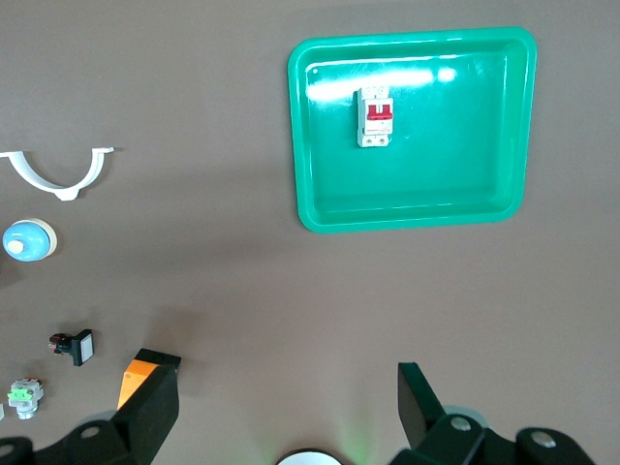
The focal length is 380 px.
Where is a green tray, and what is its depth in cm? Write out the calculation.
Position in the image: (450, 167)
Edge pixels: (293, 137), (529, 122)
Span in the image = √((529 - 293)² + (137 - 122)²) = 236 px
Real span ≈ 33.4 cm
Depth = focal length × real span / span in the image = 380 × 33.4 / 236 = 53.8 cm
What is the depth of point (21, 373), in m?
0.638
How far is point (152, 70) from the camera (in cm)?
51.2
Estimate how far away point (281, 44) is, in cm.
50.9
